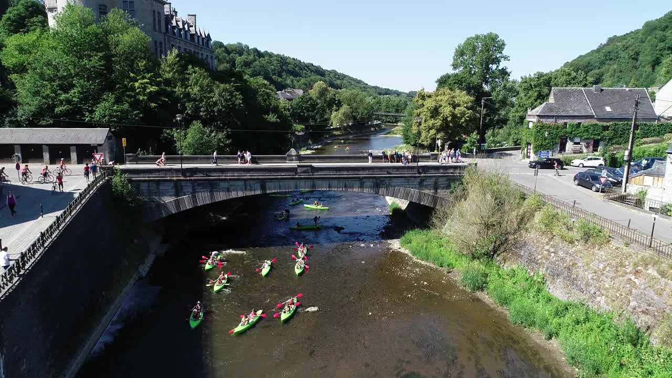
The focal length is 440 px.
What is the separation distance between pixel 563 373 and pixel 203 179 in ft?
75.1

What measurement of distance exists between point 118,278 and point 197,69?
34.4 meters

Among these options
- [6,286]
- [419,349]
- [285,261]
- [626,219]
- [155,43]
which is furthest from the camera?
[155,43]

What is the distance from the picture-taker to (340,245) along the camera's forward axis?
33531 mm

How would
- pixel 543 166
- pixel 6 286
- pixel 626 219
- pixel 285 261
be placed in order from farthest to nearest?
pixel 543 166
pixel 285 261
pixel 626 219
pixel 6 286

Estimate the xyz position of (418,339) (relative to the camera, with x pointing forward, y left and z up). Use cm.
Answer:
(2078, -388, -713)

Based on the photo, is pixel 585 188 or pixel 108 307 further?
pixel 585 188

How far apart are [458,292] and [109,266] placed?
62.9 ft

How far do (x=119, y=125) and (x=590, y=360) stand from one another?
39.4 m

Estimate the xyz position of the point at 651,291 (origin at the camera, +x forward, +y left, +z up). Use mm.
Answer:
(18047, -12952, -4188)

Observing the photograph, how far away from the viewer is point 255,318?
2203 centimetres

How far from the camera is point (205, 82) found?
161ft

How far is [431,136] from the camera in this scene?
57219mm

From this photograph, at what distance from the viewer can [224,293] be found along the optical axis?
25.3 metres

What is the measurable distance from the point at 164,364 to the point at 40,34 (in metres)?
47.9

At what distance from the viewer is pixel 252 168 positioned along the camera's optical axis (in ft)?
98.0

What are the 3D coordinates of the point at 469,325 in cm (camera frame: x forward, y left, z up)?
(2191, -663, -681)

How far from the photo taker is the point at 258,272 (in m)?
28.2

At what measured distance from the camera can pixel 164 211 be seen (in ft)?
96.7

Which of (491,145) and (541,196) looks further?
(491,145)

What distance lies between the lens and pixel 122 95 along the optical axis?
141 feet

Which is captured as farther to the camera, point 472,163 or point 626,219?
point 472,163

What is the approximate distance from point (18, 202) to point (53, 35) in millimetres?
30158
